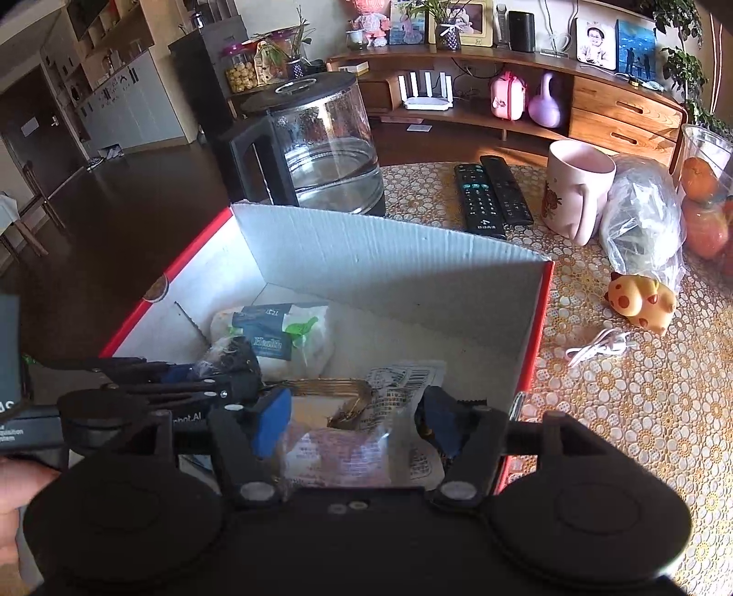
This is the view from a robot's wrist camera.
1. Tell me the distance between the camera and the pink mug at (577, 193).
Approximately 0.290 m
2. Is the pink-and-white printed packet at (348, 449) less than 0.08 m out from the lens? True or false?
False
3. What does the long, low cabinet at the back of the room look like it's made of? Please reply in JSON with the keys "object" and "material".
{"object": "long low cabinet", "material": "wood"}
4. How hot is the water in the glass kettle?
I can't tell the water's temperature from a photo.
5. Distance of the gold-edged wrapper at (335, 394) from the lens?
Approximately 0.249 m
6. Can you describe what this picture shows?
A black gripper reaches into an open box of packaged items on a table with a patterned cloth, with a kettle, remotes, a mug and fruit around it and a living room behind.
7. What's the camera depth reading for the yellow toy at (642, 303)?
Approximately 0.235 m
